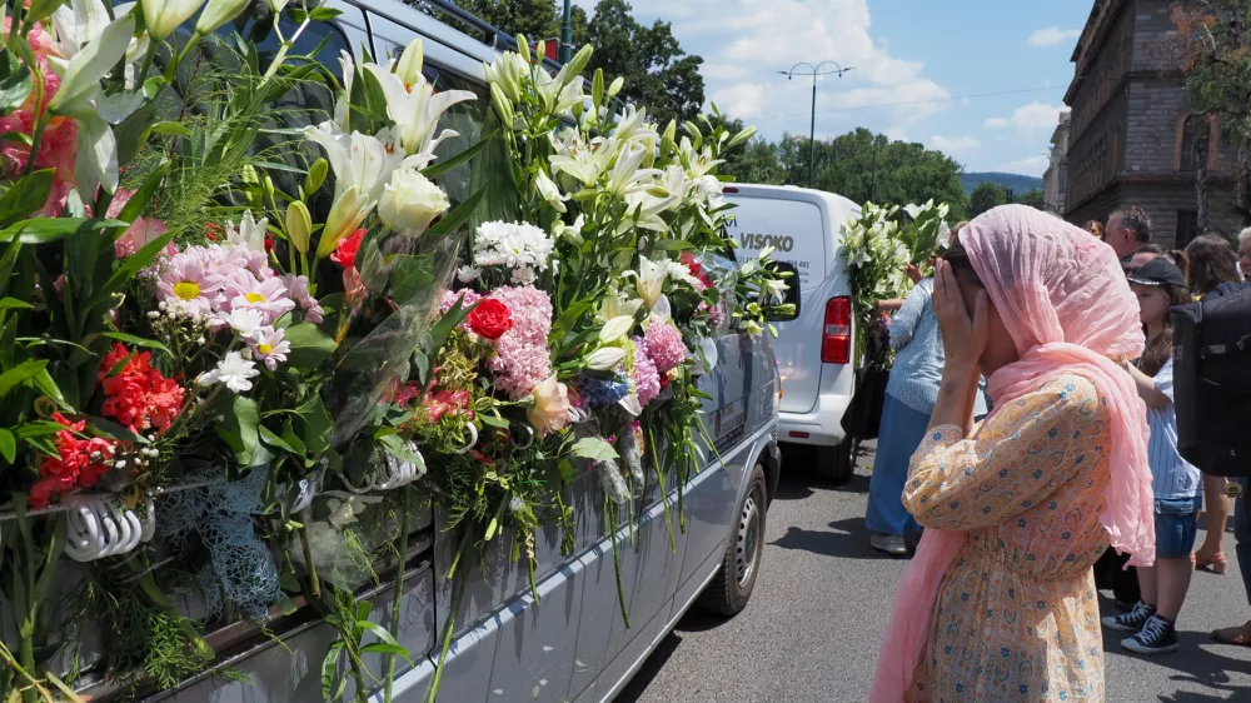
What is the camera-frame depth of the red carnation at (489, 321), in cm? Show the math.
Opposite edges: (504, 303), (476, 335)
Physical size across the view ≈ 9.0 cm
Size in the image = √((504 - 476)² + (335 - 303)²) = 43 px
Focal length ≈ 1010 px
Distance = focal length · physical size / size in the image = 1010 · 9.0 / 43 = 211.4 cm
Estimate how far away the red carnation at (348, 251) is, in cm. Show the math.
Opposite edges: (364, 228), (338, 264)
Physical size across the view ≈ 7.6 cm
Size in the image = √((364 - 338)² + (264 - 228)²) = 44 px
Distance = focal length · physical size / size in the image = 1010 · 7.6 / 44 = 174.5 cm
